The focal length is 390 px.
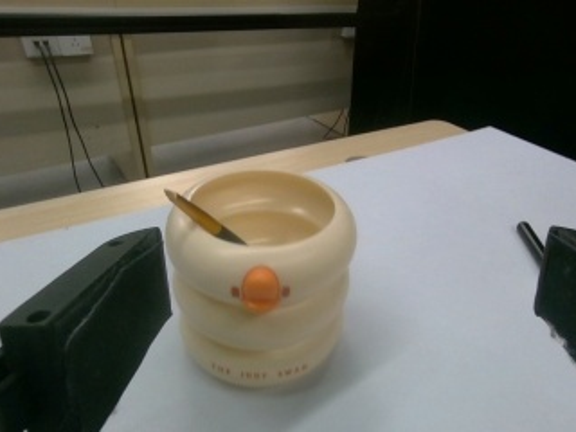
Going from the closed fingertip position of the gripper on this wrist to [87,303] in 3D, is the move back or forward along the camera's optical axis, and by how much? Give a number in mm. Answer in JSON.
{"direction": "back", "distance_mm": 47}

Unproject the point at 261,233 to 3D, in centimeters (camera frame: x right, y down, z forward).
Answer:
(-1.7, 1.1, 26.3)

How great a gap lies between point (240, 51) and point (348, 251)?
1.474 m

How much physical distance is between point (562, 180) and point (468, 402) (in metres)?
0.371

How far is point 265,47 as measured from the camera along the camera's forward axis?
1.556m

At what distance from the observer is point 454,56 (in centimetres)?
125.9

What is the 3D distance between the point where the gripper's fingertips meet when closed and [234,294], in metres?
0.083

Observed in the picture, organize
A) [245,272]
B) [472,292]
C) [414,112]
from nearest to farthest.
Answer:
[245,272]
[472,292]
[414,112]

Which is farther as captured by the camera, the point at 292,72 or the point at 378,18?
the point at 292,72

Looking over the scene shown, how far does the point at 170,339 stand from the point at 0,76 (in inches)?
48.06

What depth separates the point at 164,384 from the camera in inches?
8.97

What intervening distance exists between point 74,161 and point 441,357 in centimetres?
138.4

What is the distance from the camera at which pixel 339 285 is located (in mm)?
213

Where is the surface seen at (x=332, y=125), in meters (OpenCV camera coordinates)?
(0.249, -0.508, 2.167)

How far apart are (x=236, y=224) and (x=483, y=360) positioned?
18.3 centimetres

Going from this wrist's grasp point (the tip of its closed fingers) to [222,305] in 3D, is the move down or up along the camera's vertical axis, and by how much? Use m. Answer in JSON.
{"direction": "down", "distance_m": 0.037}

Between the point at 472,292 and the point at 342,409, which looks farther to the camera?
the point at 472,292

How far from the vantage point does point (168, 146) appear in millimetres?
1606

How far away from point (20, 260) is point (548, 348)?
392 mm

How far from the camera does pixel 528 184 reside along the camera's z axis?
17.76 inches

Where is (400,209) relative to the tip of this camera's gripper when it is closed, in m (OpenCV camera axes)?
(0.099, -0.013, 0.282)

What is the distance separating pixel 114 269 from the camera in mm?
73

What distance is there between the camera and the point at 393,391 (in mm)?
227

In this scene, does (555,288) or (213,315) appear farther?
(213,315)

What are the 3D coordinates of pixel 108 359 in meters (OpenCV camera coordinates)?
(-0.031, 0.025, 0.069)

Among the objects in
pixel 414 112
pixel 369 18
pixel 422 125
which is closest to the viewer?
pixel 422 125

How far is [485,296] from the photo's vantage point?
29.5 centimetres
